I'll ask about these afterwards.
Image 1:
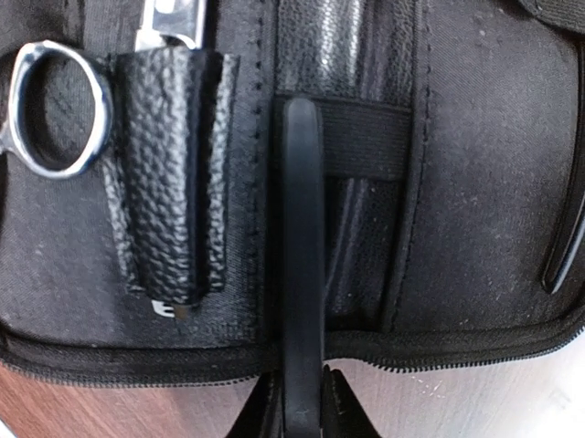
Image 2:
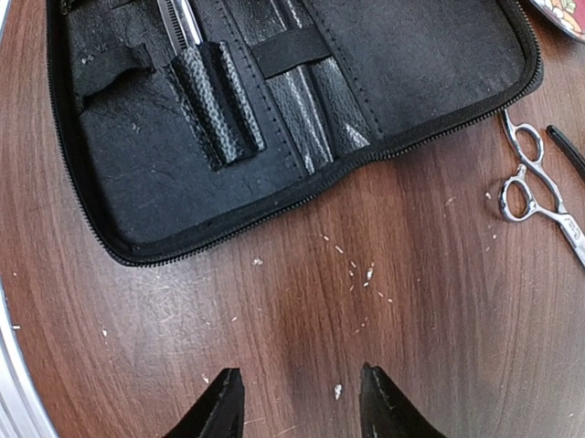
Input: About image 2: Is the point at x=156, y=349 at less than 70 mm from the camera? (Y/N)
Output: N
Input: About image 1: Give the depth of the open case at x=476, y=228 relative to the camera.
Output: 74 mm
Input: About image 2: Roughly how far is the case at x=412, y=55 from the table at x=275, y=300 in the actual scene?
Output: 121 mm
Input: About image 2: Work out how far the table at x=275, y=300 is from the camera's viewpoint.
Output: 132 mm
